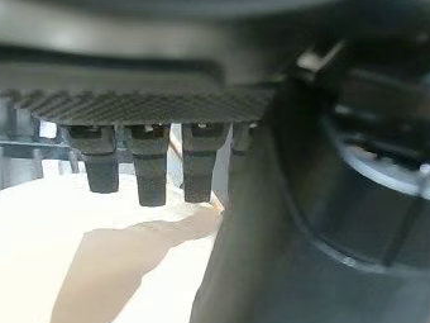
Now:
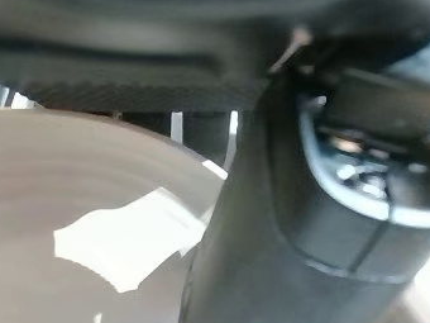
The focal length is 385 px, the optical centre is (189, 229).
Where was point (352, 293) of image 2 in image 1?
on the gripper
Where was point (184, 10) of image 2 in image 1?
on the gripper
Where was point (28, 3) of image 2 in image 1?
on the gripper
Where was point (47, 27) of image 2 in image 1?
on the gripper
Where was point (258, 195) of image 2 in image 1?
on the gripper
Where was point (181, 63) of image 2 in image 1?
on the gripper
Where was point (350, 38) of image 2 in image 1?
on the gripper
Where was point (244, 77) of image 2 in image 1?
on the gripper
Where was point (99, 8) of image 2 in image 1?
on the gripper
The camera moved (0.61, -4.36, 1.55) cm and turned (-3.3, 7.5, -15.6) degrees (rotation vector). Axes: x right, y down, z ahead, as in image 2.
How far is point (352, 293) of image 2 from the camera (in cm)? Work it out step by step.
Match in image 1: it moves with the camera, so can't triangulate
Estimated depth ≈ 5.7 cm
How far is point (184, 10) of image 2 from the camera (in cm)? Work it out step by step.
Match in image 1: it moves with the camera, so can't triangulate
Estimated depth ≈ 4.7 cm
